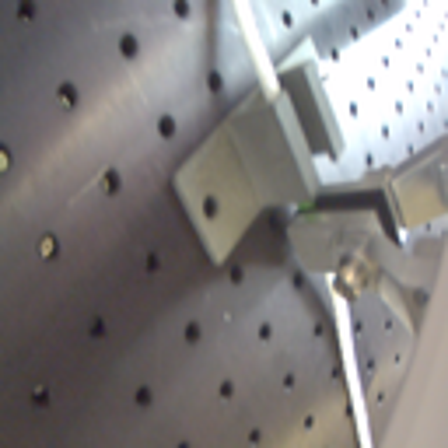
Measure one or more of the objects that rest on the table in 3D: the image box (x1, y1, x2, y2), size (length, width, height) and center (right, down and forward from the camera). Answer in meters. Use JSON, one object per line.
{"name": "gray metal bracket", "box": [175, 38, 343, 266], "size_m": [0.090, 0.031, 0.030], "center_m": [0.025, -0.028, 0.141]}

